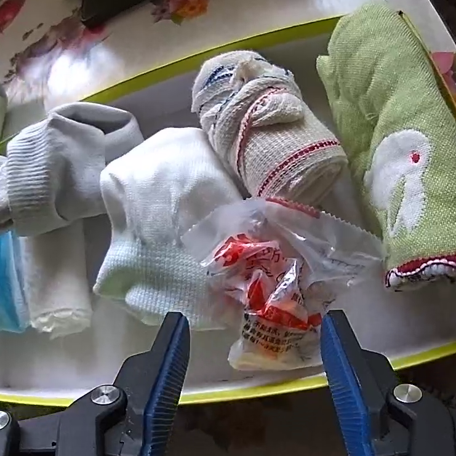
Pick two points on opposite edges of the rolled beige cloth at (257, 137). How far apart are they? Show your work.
True span: about 4.2 cm
Edges: (223, 162), (306, 104)
Apparent span = sqrt((306 - 223)^2 + (162 - 104)^2) = 101 px
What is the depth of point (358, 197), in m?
0.158
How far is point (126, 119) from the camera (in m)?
0.184
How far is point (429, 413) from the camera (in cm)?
6.8
